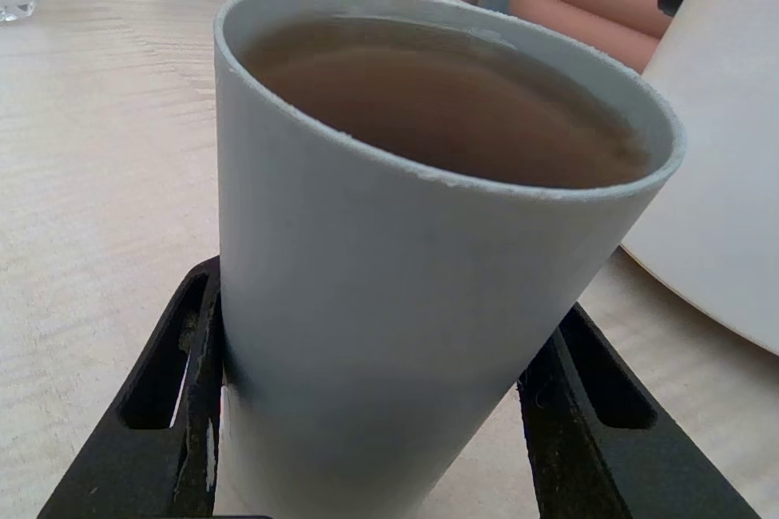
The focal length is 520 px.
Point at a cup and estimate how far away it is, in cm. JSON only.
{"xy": [411, 268], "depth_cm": 5.8}
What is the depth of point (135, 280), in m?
0.190
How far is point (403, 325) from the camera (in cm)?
6.5
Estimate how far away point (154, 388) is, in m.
0.087
